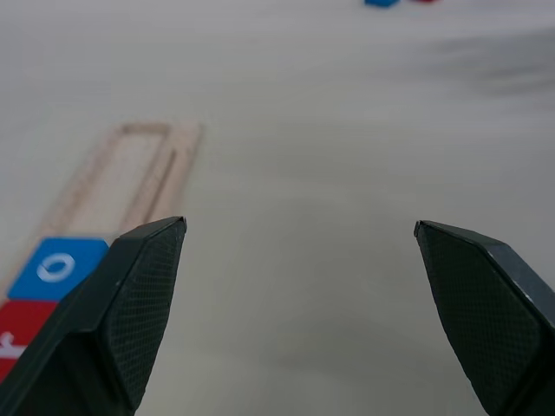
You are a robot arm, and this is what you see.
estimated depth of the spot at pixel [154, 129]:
25.2 cm
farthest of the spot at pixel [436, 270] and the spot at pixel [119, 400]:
The spot at pixel [436, 270]
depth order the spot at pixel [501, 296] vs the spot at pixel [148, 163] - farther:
The spot at pixel [148, 163]
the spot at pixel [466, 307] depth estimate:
7.6 cm
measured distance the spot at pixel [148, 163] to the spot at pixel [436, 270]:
19.2 cm
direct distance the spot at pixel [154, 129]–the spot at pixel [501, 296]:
24.2 cm
